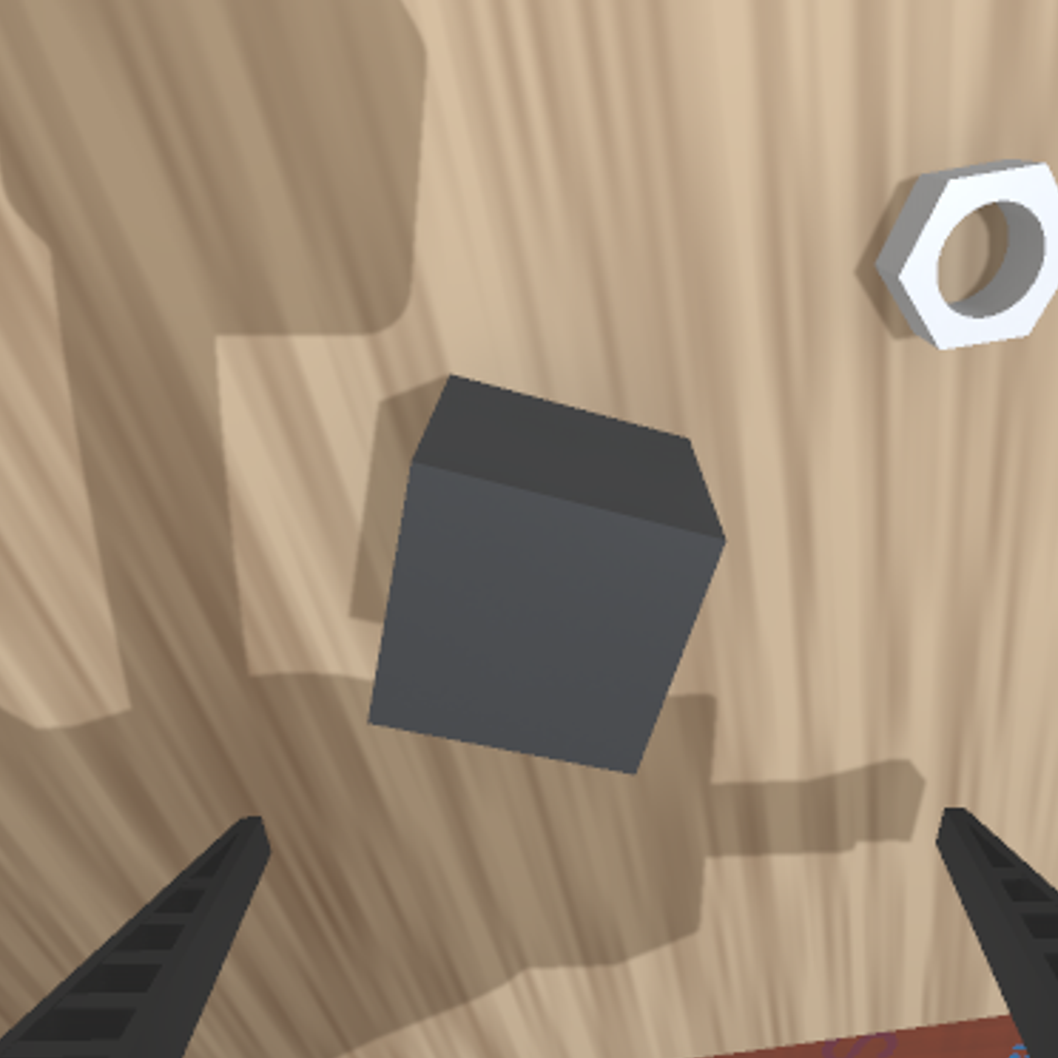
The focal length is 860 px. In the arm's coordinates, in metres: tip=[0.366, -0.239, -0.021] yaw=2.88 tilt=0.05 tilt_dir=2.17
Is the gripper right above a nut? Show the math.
Nut: at (1022, 263)
Spot straight below the gripper: (600, 776)
Error right in the image: about 0.046 m
Error up in the image: about 0.072 m
Image right, in the arm's axes = (cos(yaw), sin(yaw)) = (cos(2.88), sin(2.88)) = (-0.966, 0.259)
Image up, in the arm's axes = (-sin(yaw), cos(yaw)) = (-0.259, -0.966)
Move = error right * image right + error up * image up = 0.046 * (-0.966, 0.259) + 0.072 * (-0.259, -0.966) = (-0.063, -0.058) m
Target = tip + move = (0.366, -0.239) + (-0.063, -0.058) = (0.303, -0.297) m
Distance to move = sqrt((-0.063)^2 + (-0.058)^2) = 0.086 m
Lined up (within 0.02 m)? 0.086 >= 0.02, so no
